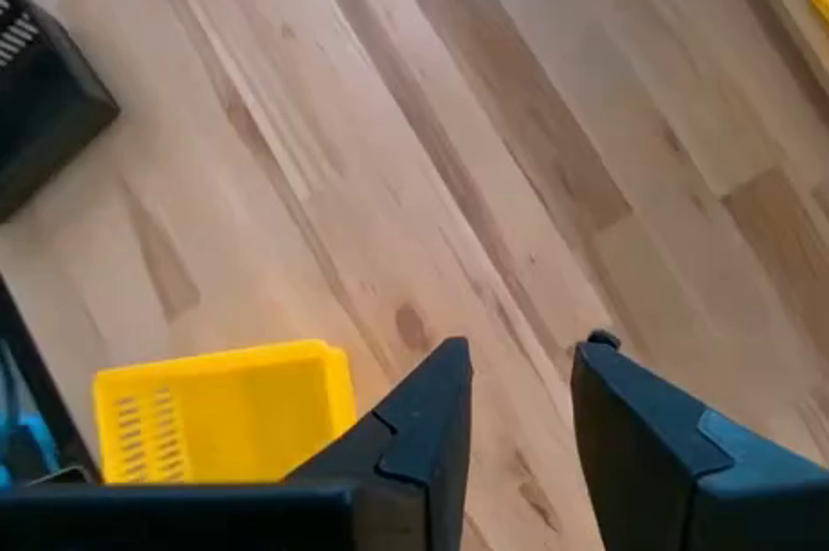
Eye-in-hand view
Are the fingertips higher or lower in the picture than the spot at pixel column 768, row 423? higher
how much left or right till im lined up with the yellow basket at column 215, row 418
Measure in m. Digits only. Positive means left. 0.179
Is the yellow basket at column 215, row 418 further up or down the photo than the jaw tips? down
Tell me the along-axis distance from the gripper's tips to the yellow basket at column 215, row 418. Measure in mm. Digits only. 231
